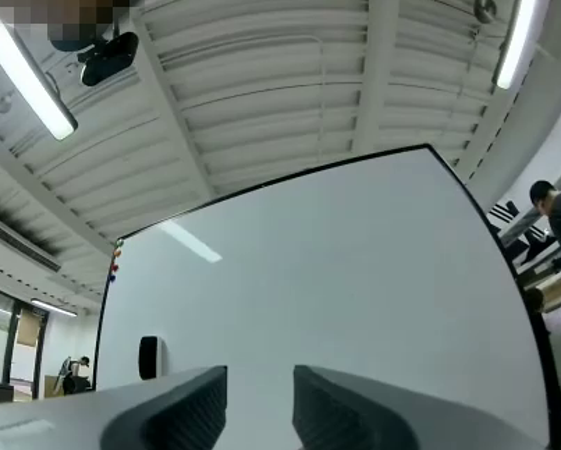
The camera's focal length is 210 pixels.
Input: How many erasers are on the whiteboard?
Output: There is one eraser on the whiteboard.
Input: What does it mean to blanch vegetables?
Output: Boil briefly, then cool in ice water
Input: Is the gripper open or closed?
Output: It's open
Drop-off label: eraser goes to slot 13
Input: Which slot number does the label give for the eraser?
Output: Slot 13
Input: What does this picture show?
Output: A gripper's two dark ridged fingers face a large whiteboard with a black frame, in a room with a white ribbed ceiling, bright tube lights and people at the edges.
Input: Point x=254, y=216 is how far from point x=423, y=110? Measure in inches. A rough figure will do. Just the number.
Output: 88
